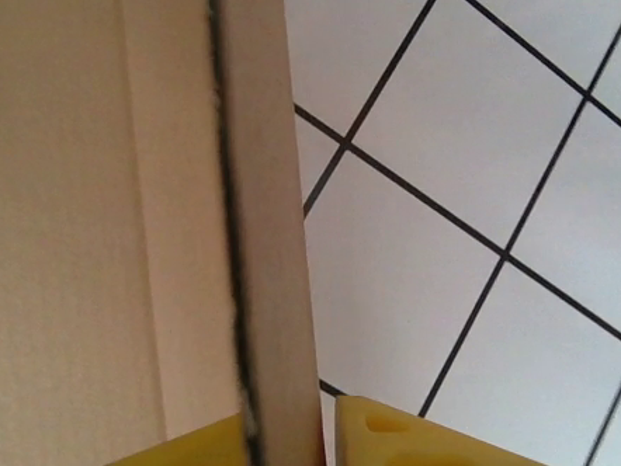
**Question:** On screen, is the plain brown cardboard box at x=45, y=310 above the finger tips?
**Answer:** yes

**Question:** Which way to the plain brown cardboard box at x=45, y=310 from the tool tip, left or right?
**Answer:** left

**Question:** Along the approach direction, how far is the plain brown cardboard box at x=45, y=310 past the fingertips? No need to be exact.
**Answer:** about 10 centimetres

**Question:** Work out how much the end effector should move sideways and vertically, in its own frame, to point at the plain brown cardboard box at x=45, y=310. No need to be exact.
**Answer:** 10 centimetres to the left and 5 centimetres down

